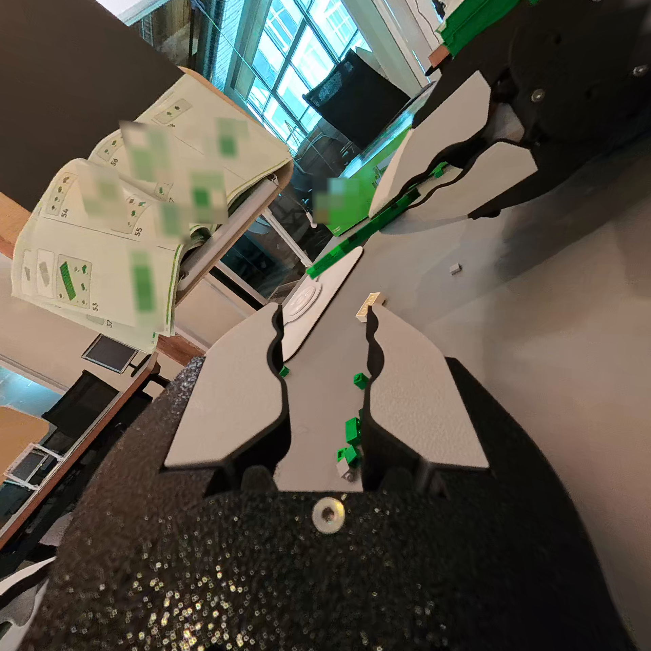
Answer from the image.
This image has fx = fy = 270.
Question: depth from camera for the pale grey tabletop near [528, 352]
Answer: 146 mm

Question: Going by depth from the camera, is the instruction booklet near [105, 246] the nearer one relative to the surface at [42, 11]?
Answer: yes

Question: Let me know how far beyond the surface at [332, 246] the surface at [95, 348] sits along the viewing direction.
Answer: 1702 mm

